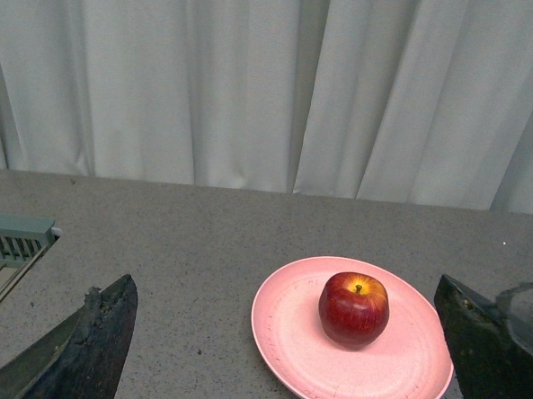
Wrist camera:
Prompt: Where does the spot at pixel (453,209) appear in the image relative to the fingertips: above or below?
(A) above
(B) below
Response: (A)

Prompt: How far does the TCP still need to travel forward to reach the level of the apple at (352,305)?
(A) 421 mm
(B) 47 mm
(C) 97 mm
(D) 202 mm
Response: (D)

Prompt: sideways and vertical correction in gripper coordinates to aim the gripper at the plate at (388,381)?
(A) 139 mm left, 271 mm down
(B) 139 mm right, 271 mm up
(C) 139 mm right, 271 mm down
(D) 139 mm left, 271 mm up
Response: (C)

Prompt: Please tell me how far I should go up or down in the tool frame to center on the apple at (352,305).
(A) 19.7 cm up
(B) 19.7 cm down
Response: (B)

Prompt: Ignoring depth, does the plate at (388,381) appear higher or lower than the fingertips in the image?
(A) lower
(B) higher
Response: (A)

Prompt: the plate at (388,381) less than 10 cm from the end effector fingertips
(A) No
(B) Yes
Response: (A)

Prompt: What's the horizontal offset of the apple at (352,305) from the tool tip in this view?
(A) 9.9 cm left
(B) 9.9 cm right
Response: (B)

